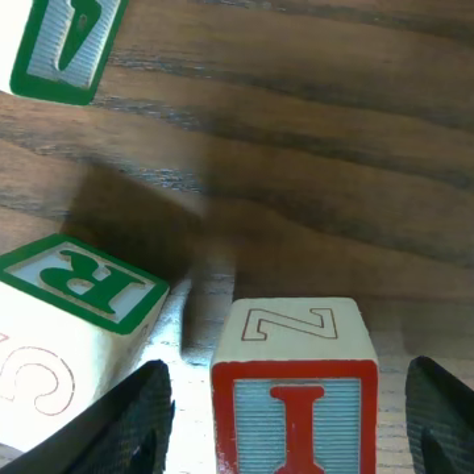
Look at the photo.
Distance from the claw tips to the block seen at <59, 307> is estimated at 4.9 centimetres.
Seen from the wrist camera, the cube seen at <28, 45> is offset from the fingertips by 4.0 centimetres left.
